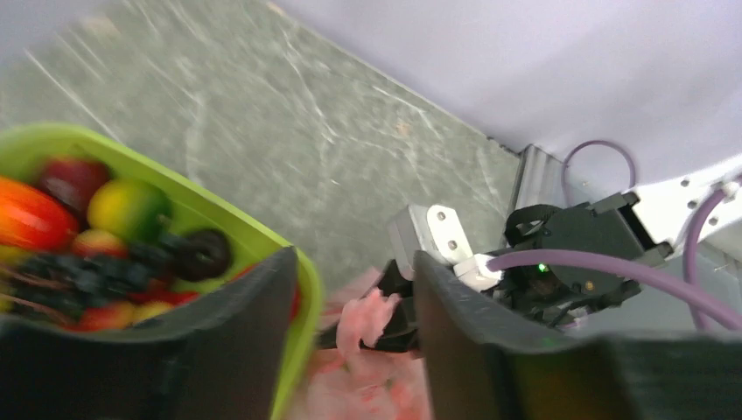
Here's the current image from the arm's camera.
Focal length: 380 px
(1) Should the gripper translate right or left in the image frame to increase separation from the lime-green tray at 37,142? Answer in JSON.
Solution: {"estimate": "right"}
(2) The red apple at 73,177 to the left of the fingertips? Answer in JSON.
Solution: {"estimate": true}
